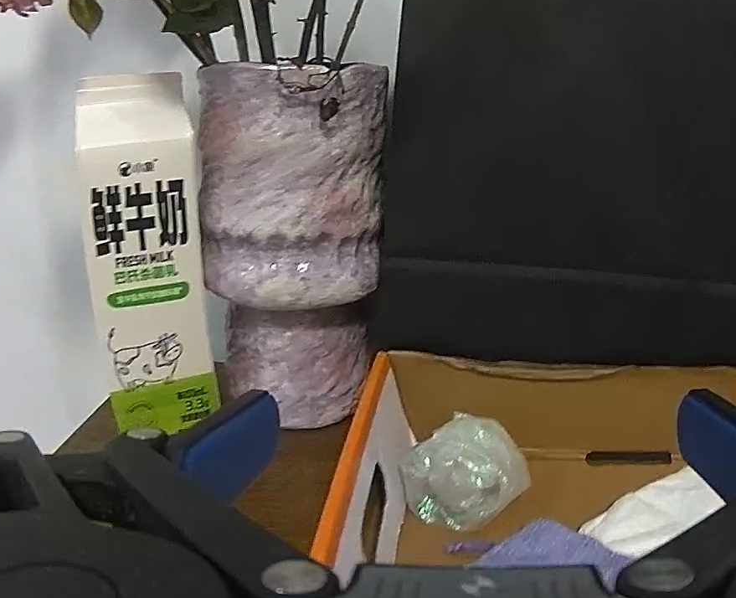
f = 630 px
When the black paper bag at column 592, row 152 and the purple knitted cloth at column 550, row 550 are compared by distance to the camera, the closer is the purple knitted cloth.
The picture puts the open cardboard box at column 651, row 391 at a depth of 35.6cm.
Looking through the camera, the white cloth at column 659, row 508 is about 30.7cm away.
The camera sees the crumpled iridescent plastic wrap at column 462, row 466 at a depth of 30.7cm.
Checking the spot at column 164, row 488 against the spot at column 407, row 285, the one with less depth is the spot at column 164, row 488.
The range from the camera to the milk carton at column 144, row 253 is 35.0cm.
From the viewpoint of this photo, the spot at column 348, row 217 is 37.1cm away.
